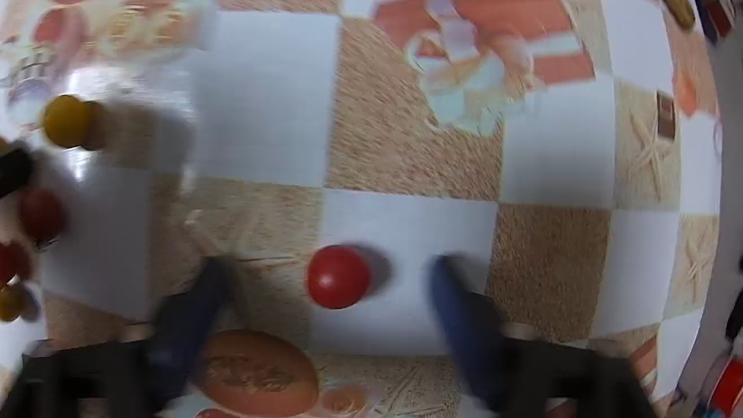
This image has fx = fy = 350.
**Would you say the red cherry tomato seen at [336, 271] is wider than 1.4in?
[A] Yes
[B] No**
[B]

